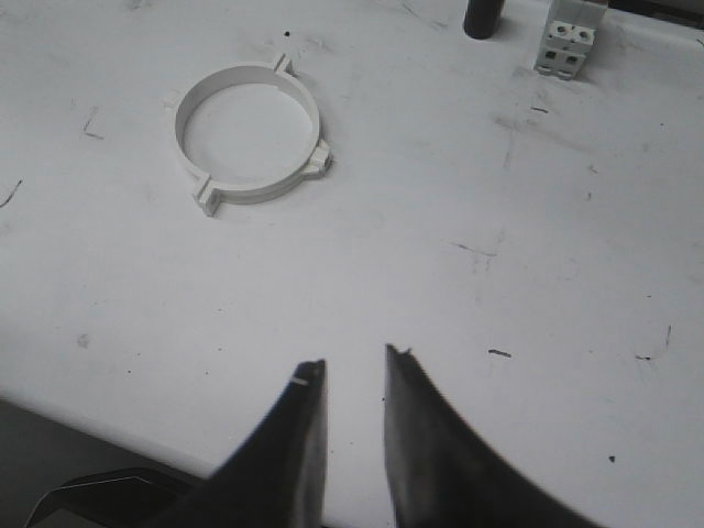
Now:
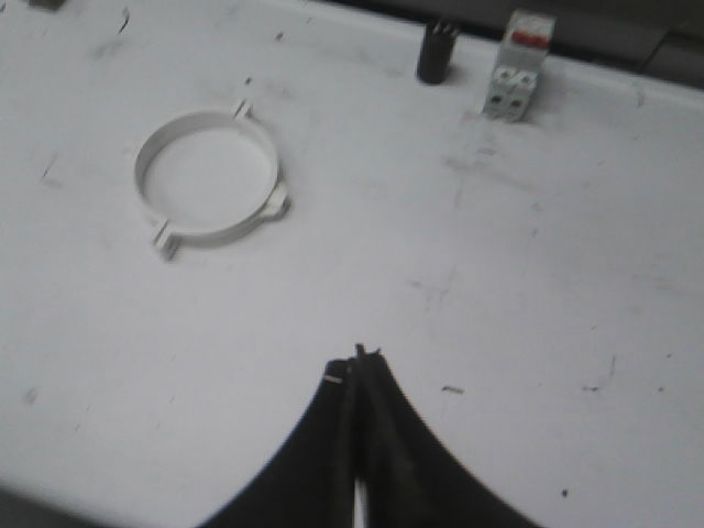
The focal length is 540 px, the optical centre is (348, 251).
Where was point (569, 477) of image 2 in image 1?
[615, 445]
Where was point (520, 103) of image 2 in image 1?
[577, 60]
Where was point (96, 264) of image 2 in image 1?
[138, 219]
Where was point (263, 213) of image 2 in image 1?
[305, 171]
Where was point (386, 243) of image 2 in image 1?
[431, 204]
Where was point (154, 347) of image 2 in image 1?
[197, 303]
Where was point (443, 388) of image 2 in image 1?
[490, 351]
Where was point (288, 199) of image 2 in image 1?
[331, 157]
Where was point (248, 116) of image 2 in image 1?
[287, 71]
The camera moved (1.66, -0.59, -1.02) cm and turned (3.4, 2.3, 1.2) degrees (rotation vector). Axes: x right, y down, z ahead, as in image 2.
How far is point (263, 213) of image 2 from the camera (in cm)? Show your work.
Match in image 1: (305, 171)
Lens distortion: small
With the camera's turn undone = (305, 171) rotated by (-3.4, -2.3, -1.2) degrees = (282, 204)
Parallax in x = 282 − 263 = 19 px
Pixels from centre = 282 − 348 = -66 px
Depth = (focal length × move right − pixels from centre × move ahead) / parallax = (540 × 1.66 − (-66) × (-1.02)) / 19 = (896.4 − 67.32) / 19 = 829.08 / 19 = 43.6 cm
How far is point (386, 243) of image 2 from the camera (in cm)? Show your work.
Match in image 1: (431, 204)
Lens distortion: small
With the camera's turn undone = (431, 204) rotated by (-3.4, -2.3, -1.2) degrees = (408, 235)
Parallax in x = 408 − 386 = 22 px
Pixels from centre = 408 − 348 = 60 px
Depth = (focal length × move right − pixels from centre × move ahead) / parallax = (540 × 1.66 − 60 × (-1.02)) / 22 = (896.4 − (-61.2)) / 22 = 957.6 / 22 = 43.5 cm
